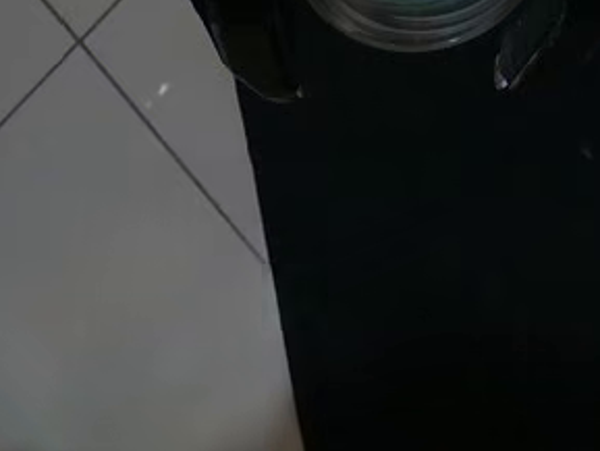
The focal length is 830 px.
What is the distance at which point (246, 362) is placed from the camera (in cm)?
76.3

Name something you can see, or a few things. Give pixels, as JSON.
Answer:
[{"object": "black mat", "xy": [598, 312]}]

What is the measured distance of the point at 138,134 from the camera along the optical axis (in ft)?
2.501

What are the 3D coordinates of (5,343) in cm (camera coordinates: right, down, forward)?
(-29.0, 11.6, 83.6)

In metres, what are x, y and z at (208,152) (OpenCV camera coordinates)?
(-0.081, -0.065, 0.744)

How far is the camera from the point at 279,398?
0.760 m

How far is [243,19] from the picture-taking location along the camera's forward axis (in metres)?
0.078

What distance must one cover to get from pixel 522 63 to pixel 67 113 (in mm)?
733

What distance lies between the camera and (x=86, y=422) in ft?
2.704

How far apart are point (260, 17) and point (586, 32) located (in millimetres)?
35

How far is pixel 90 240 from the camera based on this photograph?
31.10 inches

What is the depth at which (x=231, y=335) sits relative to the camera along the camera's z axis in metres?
0.763

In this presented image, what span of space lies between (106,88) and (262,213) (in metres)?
0.188

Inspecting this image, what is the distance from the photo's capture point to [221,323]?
763 millimetres

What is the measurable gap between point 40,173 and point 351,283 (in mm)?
318
